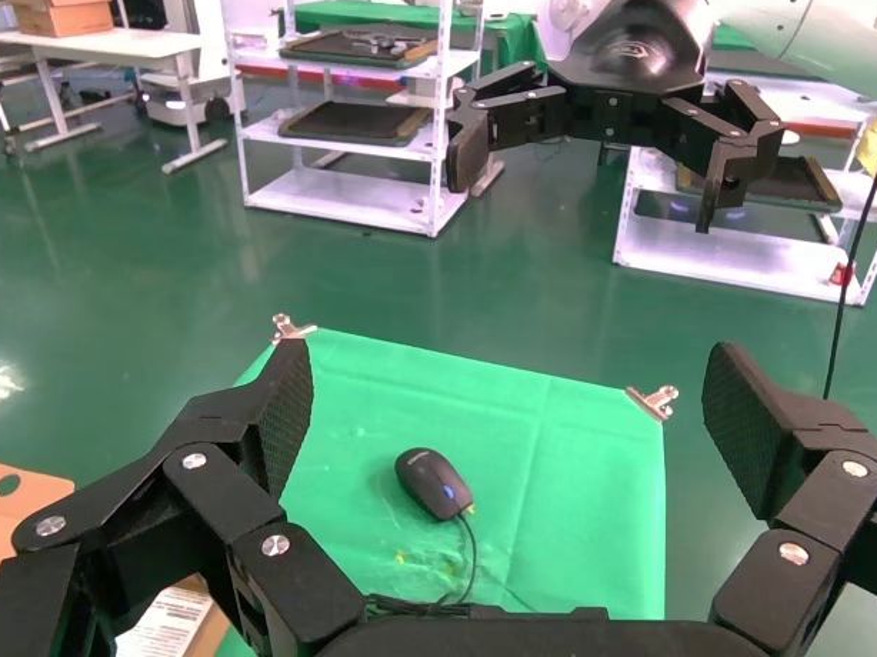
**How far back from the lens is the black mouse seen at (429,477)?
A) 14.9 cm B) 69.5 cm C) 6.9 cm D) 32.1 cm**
B

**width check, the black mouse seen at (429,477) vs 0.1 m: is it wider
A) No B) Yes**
A

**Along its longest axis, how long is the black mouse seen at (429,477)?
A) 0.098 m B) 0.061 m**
A

